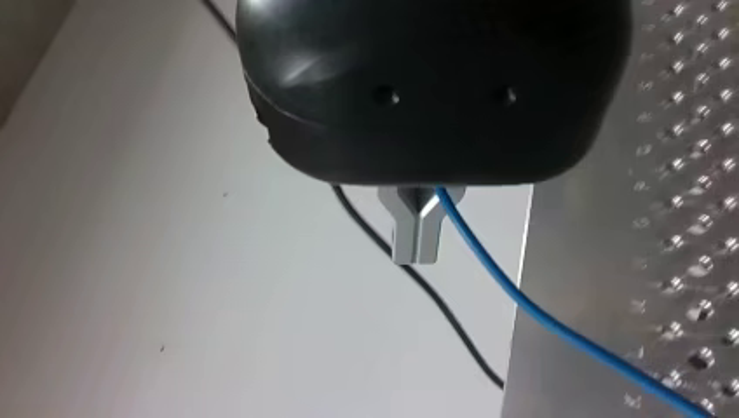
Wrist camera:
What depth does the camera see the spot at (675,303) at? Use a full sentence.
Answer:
As far as I can tell, the spot at (675,303) is 22.1 cm from the camera.
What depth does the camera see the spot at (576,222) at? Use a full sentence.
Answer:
As far as I can tell, the spot at (576,222) is 25.3 cm from the camera.
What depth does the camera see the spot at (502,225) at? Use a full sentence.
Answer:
As far as I can tell, the spot at (502,225) is 96.7 cm from the camera.
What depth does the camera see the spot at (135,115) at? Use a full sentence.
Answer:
As far as I can tell, the spot at (135,115) is 168.9 cm from the camera.
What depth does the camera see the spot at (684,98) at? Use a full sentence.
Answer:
As far as I can tell, the spot at (684,98) is 26.2 cm from the camera.
